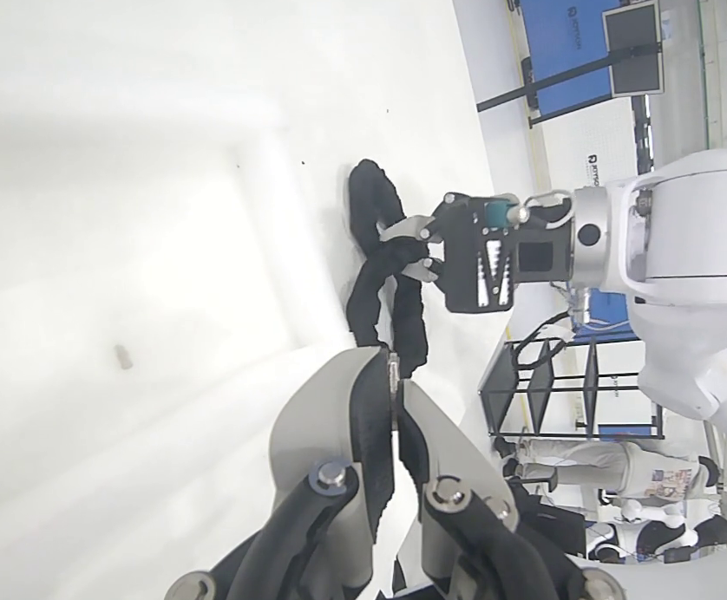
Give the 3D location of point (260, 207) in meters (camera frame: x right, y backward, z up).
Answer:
(-0.062, -0.269, 0.055)

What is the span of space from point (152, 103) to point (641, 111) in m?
5.175

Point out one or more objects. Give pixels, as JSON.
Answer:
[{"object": "key", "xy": [393, 364]}]

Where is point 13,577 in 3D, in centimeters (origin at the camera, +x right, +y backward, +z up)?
(-14.1, -14.7, -10.8)

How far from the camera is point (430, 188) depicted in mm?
563

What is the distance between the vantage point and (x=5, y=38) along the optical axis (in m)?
0.190

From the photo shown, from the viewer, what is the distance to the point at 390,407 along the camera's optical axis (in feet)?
0.392

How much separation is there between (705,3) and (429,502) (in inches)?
248.98

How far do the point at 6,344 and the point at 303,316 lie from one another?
6.13 inches

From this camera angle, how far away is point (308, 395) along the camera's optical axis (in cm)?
10.7

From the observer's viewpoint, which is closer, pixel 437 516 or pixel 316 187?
pixel 437 516

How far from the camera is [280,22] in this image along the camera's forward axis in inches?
13.78

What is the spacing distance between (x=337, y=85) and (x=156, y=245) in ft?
0.852

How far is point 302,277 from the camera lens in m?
0.269

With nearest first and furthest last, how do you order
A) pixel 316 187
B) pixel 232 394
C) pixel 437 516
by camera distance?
1. pixel 437 516
2. pixel 232 394
3. pixel 316 187

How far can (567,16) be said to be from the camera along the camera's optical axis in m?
4.410

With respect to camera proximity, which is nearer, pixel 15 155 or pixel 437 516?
pixel 437 516

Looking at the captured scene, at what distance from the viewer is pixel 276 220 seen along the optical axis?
266 millimetres
